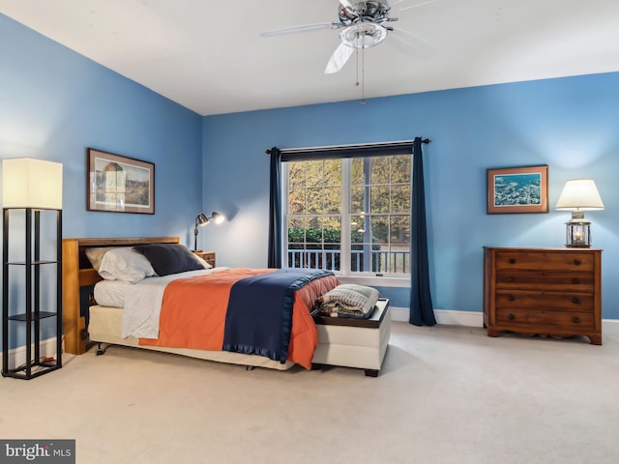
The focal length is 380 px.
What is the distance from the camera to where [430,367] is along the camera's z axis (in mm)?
2984

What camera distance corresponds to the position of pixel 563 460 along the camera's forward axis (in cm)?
177

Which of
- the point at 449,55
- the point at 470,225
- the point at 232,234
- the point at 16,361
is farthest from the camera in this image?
the point at 232,234

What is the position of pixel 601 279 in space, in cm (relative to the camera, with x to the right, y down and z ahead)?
(281, 46, 362)

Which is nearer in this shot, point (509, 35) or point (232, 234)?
point (509, 35)

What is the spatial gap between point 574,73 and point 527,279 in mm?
2255

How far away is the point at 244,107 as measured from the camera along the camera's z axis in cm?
505

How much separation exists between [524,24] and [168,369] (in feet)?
12.9

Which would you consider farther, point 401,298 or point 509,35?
point 401,298

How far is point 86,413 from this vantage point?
2219mm

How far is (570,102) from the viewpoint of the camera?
405 centimetres

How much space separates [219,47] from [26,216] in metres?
2.09

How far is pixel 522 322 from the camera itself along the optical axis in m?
3.77

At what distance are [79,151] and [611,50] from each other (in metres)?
5.01

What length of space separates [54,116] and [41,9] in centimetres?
85

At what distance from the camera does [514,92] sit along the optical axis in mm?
4203

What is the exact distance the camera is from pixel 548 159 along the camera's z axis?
13.5ft

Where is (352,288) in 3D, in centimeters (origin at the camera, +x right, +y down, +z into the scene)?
(36, 47, 313)

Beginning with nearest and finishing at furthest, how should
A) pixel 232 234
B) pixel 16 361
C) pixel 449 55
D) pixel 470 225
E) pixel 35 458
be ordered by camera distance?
pixel 35 458 < pixel 16 361 < pixel 449 55 < pixel 470 225 < pixel 232 234

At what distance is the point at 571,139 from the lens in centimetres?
406

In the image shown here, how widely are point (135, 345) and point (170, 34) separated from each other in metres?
2.64

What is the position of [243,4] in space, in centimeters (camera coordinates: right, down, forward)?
(-48, -166, 274)
